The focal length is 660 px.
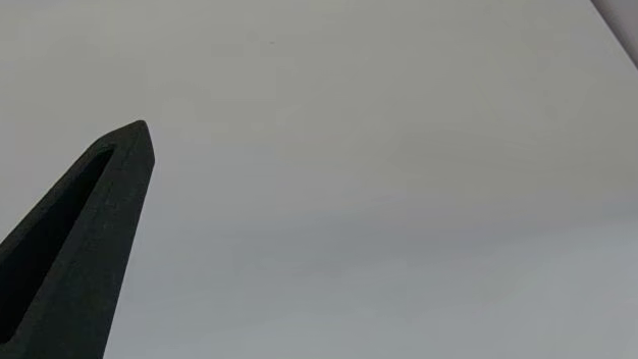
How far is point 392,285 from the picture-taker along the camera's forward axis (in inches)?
13.57

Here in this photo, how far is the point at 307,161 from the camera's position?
435mm

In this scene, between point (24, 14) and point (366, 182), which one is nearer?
point (366, 182)

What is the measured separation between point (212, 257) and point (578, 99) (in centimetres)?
27.9

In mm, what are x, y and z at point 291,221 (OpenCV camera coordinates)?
(-15, 25, 391)

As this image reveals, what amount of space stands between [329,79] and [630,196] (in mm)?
239

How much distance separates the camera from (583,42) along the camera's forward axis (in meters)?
0.522

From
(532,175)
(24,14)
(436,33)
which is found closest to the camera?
(532,175)

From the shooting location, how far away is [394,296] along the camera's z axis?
1.110ft

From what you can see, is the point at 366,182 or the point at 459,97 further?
the point at 459,97

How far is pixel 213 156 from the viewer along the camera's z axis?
449 mm

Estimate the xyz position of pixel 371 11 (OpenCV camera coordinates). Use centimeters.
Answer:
(4.9, -15.4, 60.1)

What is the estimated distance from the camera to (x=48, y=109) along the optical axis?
521mm

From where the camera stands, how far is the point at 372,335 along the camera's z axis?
0.320 m

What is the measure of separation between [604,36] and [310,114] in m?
0.253

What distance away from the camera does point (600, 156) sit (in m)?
0.408

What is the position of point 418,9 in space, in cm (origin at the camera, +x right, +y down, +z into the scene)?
(9.1, -15.5, 59.6)

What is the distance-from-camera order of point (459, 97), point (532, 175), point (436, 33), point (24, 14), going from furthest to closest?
point (24, 14) → point (436, 33) → point (459, 97) → point (532, 175)

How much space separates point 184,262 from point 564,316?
20.3 centimetres

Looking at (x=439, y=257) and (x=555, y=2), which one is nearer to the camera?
(x=439, y=257)

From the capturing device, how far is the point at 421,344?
12.34 inches

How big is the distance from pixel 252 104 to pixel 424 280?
218 mm

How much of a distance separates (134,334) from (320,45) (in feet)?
1.021
